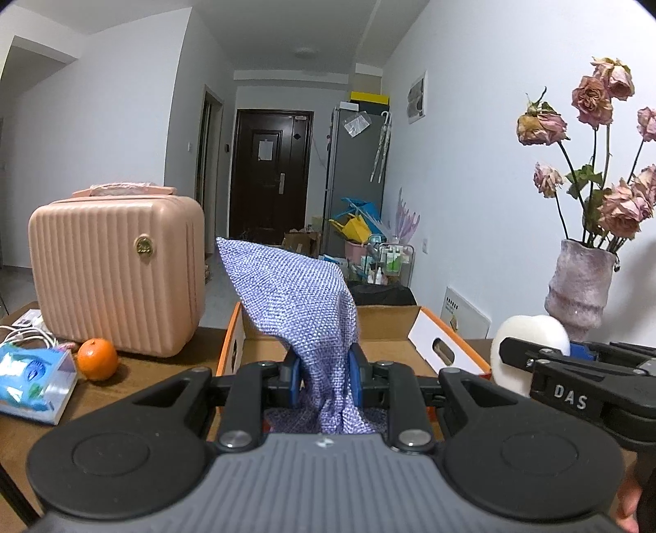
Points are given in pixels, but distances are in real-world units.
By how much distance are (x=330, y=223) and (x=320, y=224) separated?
1.689m

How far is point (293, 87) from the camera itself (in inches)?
157.81

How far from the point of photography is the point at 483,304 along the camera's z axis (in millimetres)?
1143

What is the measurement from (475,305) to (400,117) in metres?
1.873

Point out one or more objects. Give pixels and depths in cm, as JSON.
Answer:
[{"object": "pink case", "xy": [119, 271], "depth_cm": 35.2}, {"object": "lilac knitted cloth", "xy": [295, 304], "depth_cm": 13.9}, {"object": "orange", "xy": [97, 359], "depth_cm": 31.6}]

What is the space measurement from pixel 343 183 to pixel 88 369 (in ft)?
9.116

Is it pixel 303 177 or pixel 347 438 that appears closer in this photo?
pixel 347 438

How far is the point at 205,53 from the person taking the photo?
2469 mm

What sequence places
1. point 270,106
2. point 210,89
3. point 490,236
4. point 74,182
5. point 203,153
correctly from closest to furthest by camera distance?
point 490,236, point 74,182, point 210,89, point 203,153, point 270,106

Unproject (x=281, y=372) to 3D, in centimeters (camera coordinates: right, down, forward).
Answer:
(-1.6, 3.5, 10.7)

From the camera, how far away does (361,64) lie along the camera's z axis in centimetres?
304.1

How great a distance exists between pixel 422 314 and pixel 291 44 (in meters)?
3.655

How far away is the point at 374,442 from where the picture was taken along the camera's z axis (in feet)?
0.192

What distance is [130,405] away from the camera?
2.49 inches

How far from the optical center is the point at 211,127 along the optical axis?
3453 millimetres

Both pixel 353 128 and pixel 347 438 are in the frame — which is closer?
pixel 347 438

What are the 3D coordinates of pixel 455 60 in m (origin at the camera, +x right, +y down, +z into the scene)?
(0.726, -1.206, 1.303)

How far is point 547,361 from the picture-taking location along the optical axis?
12.8 centimetres
